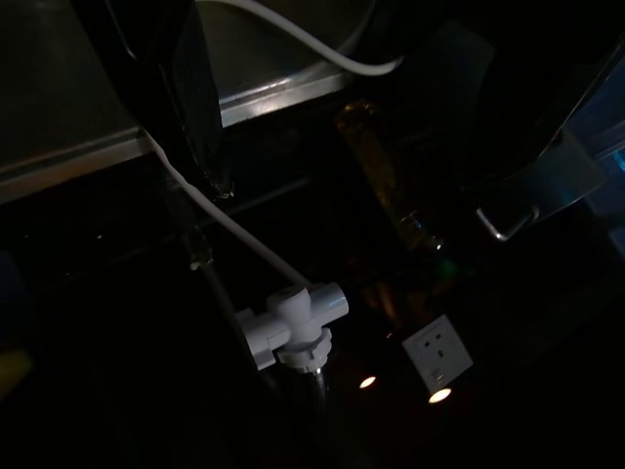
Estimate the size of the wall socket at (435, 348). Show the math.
Physical span ≈ 7.8 cm
Edge pixels: (423, 328), (453, 379)
Apparent span = √((453 - 423)² + (379 - 328)²) = 59 px
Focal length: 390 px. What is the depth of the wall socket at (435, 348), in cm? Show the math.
Depth = focal length · physical span / apparent span = 390 · 7.8 / 59 = 51.6 cm
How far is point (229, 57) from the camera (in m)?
0.441
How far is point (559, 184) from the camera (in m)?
0.398
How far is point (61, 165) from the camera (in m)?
0.383
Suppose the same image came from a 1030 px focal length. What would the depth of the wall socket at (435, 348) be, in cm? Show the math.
Depth = focal length · physical span / apparent span = 1030 · 7.8 / 59 = 136.2 cm
